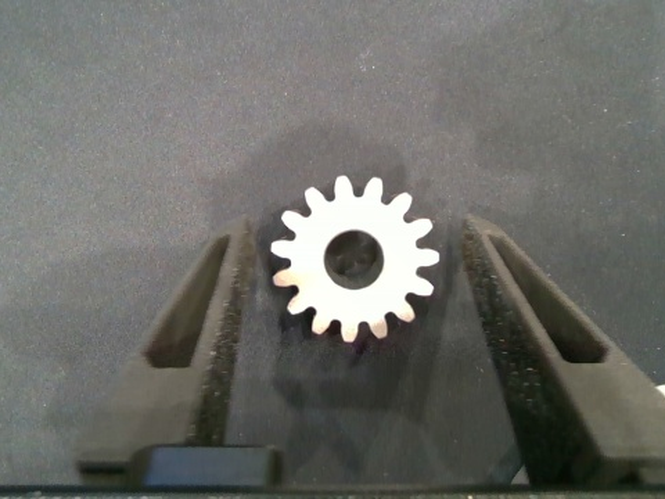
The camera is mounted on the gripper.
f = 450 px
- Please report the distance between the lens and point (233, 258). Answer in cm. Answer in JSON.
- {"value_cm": 10.3}
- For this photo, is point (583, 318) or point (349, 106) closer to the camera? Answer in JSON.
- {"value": "point (583, 318)"}
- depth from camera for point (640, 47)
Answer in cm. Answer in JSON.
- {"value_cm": 13.2}
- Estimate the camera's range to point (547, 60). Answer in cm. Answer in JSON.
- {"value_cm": 13.3}
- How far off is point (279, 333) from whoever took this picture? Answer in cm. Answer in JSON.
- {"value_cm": 14.0}
